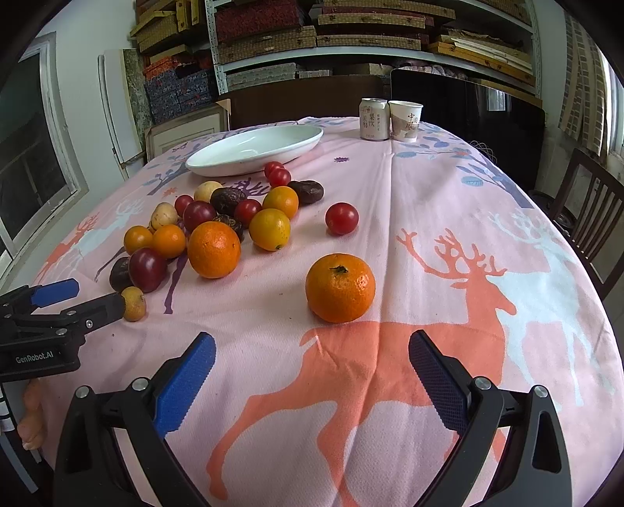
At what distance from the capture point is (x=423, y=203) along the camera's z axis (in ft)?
0.79

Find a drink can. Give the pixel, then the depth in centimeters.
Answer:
[374,119], 40.5 centimeters

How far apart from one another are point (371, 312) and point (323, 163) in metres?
0.28

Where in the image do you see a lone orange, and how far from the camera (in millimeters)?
(340,288), 133 millimeters

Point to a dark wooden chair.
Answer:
[589, 218]

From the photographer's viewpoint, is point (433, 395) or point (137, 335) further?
point (137, 335)

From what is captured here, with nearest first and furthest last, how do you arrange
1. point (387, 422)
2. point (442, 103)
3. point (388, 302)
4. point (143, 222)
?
1. point (387, 422)
2. point (388, 302)
3. point (143, 222)
4. point (442, 103)

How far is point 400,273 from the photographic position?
0.579ft

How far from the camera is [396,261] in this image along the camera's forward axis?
18.6 centimetres

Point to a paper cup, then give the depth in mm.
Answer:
[405,120], 387 mm

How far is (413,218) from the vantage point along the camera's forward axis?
224mm

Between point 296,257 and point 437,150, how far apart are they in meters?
0.36

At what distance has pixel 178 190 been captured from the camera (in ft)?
1.16

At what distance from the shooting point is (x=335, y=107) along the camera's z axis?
1.03 m

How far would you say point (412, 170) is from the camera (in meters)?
0.31

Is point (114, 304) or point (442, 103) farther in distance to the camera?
point (442, 103)

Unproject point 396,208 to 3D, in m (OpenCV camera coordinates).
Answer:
(0.088, -0.061, 0.240)

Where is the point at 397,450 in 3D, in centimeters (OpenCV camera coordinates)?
(4.2, 9.2, 8.8)

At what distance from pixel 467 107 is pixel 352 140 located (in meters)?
2.39

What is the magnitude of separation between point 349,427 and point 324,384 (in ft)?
0.09

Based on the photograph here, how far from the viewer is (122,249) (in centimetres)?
25.0
